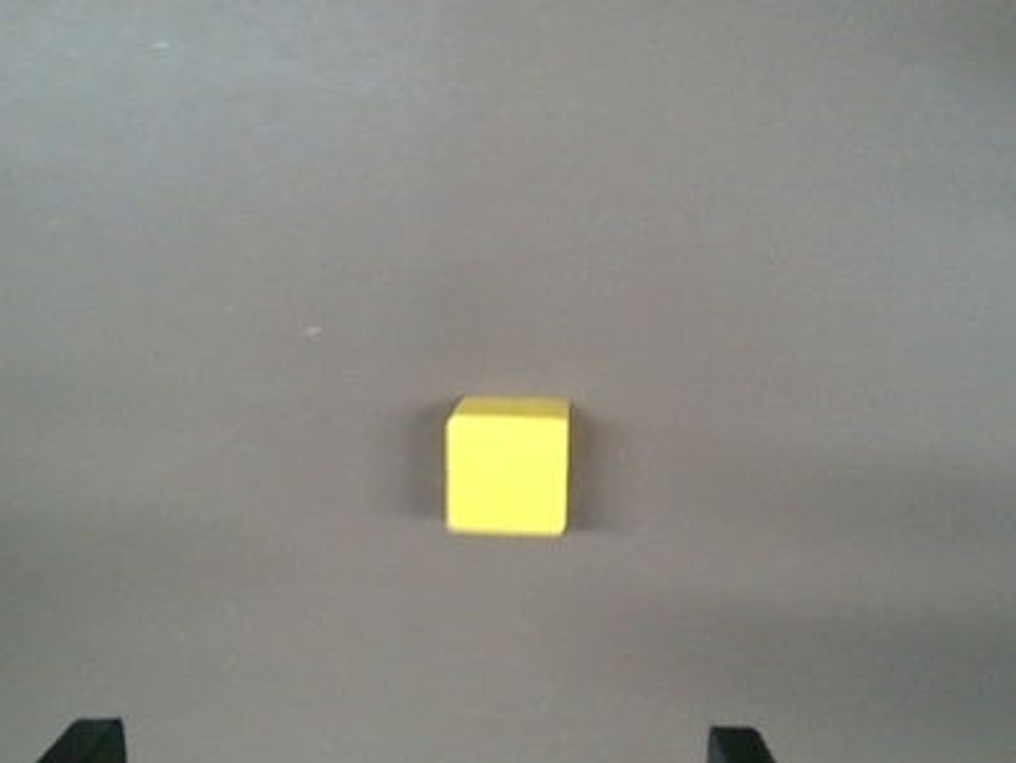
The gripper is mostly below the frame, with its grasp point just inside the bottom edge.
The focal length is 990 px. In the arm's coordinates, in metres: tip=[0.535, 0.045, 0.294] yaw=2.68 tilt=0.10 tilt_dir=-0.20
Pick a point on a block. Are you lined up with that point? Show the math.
Block: pixel (509, 468)
Spot straight below the gripper: (519, 445)
Gap right in the picture ≈ -0.004 m
Gap up in the picture ≈ -0.010 m
Picture right, in the arm's axes = (cos(yaw), sin(yaw)) = (cos(2.68), sin(2.68)) = (-0.895, 0.445)
Picture up, in the arm's axes = (-sin(yaw), cos(yaw)) = (-0.445, -0.895)
Move = gap right × picture right + gap up × picture up = -0.004 × (-0.895, 0.445) + (-0.010) × (-0.445, -0.895) = (0.008, 0.007) m
Goal = tip + move = (0.535, 0.045) + (0.008, 0.007) = (0.543, 0.052) m
Distance to move = √(0.008² + 0.007²) = 0.011 m
Lined up (within 0.02 m)? 0.011 < 0.02, so yes
